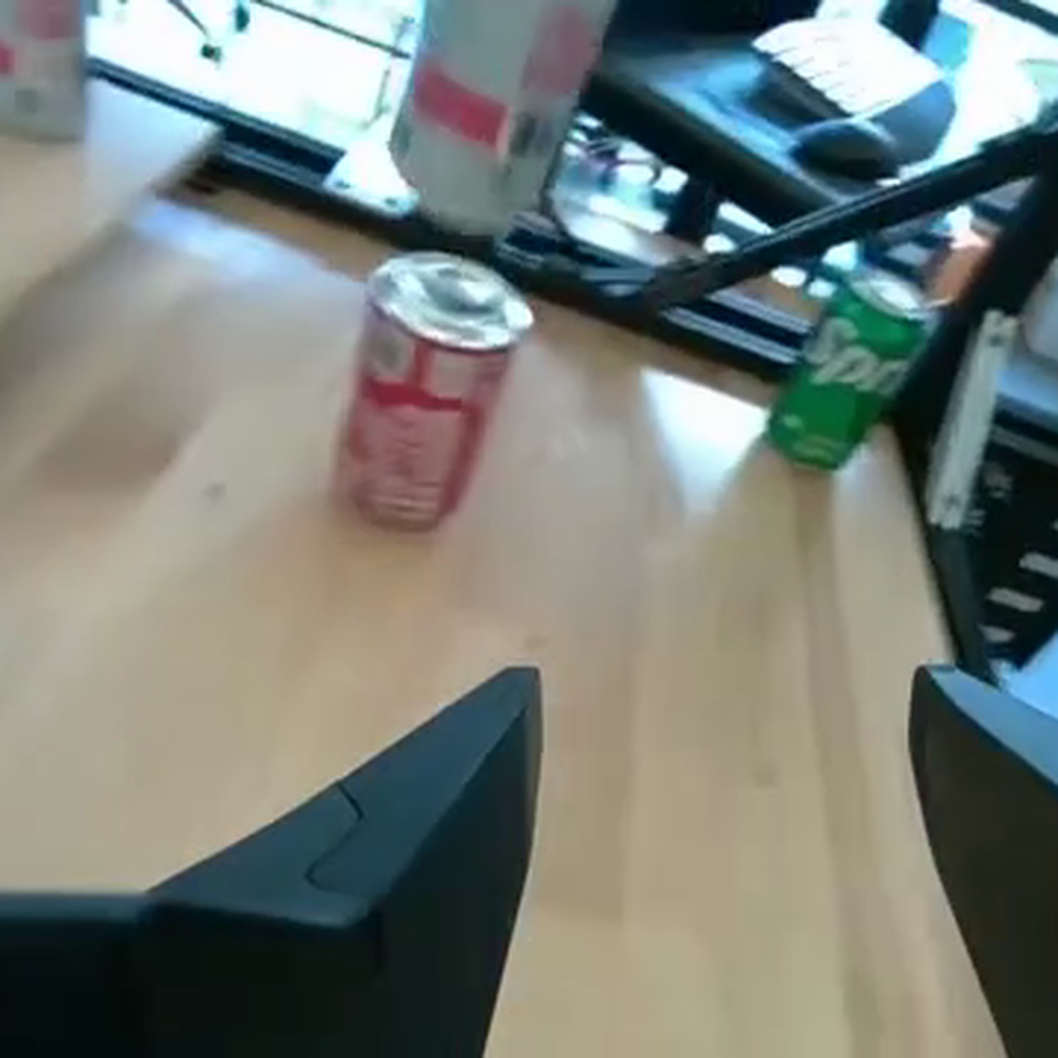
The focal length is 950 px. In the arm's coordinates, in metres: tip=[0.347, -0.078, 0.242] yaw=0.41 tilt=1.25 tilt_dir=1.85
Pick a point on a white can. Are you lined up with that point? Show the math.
White can: pixel (504, 54)
Spot straight below the gripper: below the picture
Offset right in the picture ≈ -0.053 m
Offset up in the picture ≈ 0.262 m
Picture right, in the arm's axes = (cos(yaw), sin(yaw)) = (cos(0.41), sin(0.41)) = (0.917, 0.399)
Picture up, in the arm's axes = (-sin(yaw), cos(yaw)) = (-0.399, 0.917)
Move = offset right × picture right + offset up × picture up = -0.053 × (0.917, 0.399) + 0.262 × (-0.399, 0.917) = (-0.153, 0.219) m
Goal = tip + move = (0.347, -0.078) + (-0.153, 0.219) = (0.194, 0.141) m
Distance to move = √((-0.153)² + 0.219²) = 0.267 m
Lined up (within 0.02 m)? 0.267 ≥ 0.02, so no
